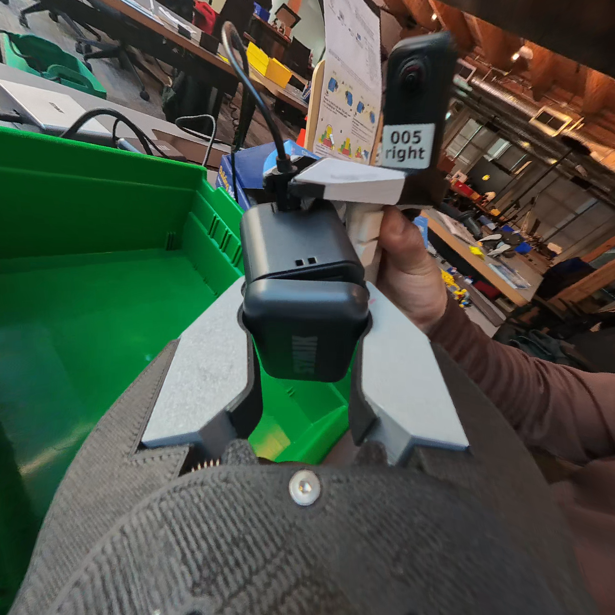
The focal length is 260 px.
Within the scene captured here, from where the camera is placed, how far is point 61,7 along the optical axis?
1.027 metres

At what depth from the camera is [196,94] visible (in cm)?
190.5

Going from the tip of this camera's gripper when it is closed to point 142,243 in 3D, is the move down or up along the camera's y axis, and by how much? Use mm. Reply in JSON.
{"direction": "up", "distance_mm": 56}

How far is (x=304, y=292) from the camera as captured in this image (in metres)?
0.093

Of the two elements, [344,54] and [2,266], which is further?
[344,54]

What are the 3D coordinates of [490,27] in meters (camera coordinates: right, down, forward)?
(3.197, -4.889, 4.499)

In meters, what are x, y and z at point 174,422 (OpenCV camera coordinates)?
(-0.033, 0.029, 0.065)

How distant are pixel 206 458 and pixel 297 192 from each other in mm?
97

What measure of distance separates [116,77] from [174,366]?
338.3cm

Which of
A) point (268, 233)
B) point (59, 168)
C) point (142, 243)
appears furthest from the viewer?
point (142, 243)

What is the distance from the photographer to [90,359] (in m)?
0.197

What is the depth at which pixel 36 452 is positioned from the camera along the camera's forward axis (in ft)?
0.500

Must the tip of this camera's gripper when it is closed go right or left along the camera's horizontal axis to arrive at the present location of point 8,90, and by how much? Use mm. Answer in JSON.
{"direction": "left", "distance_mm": 347}

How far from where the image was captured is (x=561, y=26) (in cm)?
291.3

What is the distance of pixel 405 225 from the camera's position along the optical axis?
0.166m

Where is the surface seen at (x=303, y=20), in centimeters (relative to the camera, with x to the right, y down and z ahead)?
(-8.1, -534.1, 480.4)

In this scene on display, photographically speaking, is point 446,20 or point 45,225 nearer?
point 45,225

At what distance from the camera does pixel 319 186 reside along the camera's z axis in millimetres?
107

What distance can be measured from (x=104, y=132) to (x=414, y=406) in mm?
467

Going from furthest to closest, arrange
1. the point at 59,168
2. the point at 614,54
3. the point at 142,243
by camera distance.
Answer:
1. the point at 614,54
2. the point at 142,243
3. the point at 59,168

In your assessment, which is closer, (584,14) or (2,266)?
(2,266)

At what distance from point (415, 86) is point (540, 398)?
342mm

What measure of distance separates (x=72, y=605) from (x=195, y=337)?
0.210 feet

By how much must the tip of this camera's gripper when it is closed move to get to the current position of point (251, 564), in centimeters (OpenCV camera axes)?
(-0.9, 5.6, -11.1)

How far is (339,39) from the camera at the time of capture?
23.24 inches

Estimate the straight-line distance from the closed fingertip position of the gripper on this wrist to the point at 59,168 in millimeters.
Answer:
217

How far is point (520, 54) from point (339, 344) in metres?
7.736
